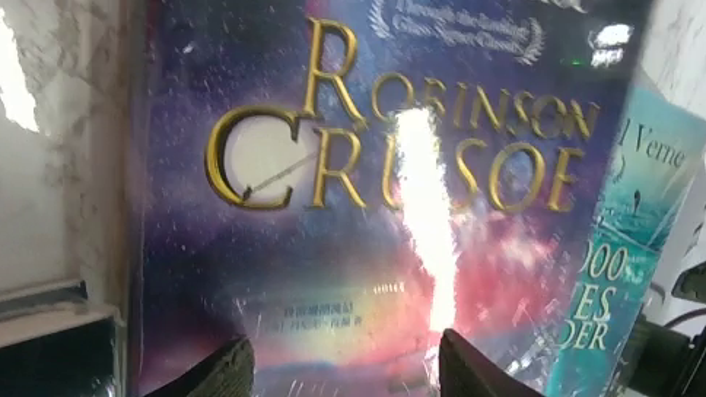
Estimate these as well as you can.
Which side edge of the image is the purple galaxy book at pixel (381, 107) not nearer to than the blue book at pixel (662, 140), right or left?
right

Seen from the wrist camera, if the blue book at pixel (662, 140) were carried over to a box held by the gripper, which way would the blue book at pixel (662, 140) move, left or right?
left

